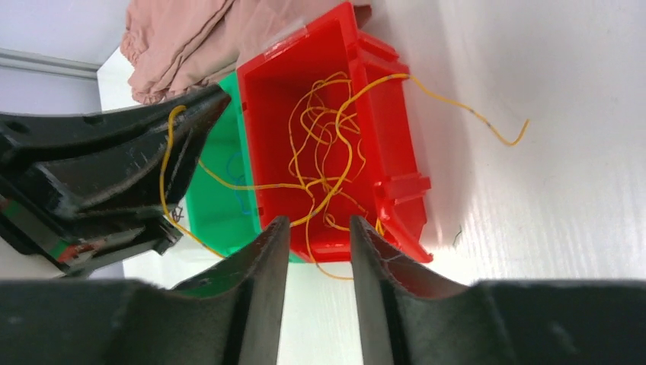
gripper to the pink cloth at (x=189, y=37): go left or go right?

left

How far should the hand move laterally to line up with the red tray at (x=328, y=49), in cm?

0.7 to the right

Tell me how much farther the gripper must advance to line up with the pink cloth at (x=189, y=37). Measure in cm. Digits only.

25.7

